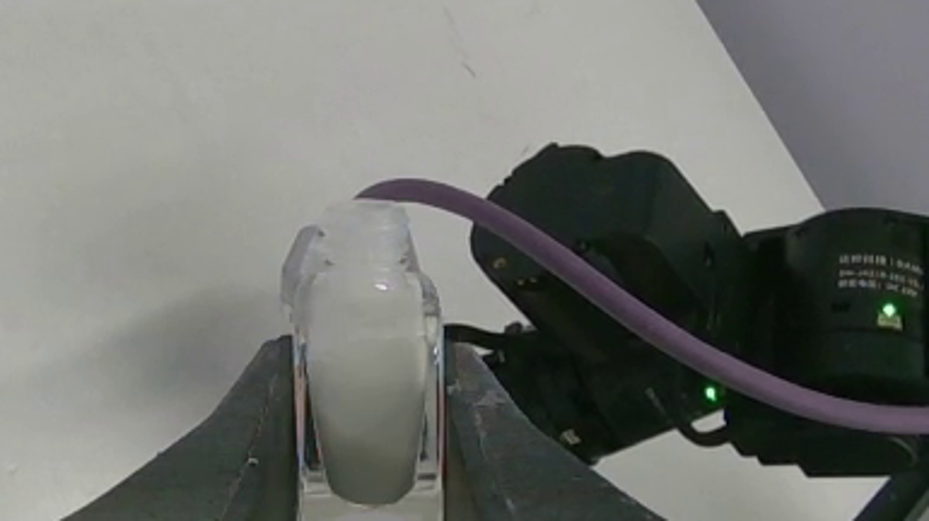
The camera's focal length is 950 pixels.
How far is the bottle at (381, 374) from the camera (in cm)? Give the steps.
Real span ≈ 1.9 cm
Edge pixels: (294, 381), (441, 370)
Apparent span = √((441 − 294)² + (381 − 370)²) = 147 px
Distance = focal length × real span ÷ apparent span = 950 × 1.9 ÷ 147 = 12.3 cm
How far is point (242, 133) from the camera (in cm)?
54.4
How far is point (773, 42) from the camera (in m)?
0.839
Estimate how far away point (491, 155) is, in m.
0.634
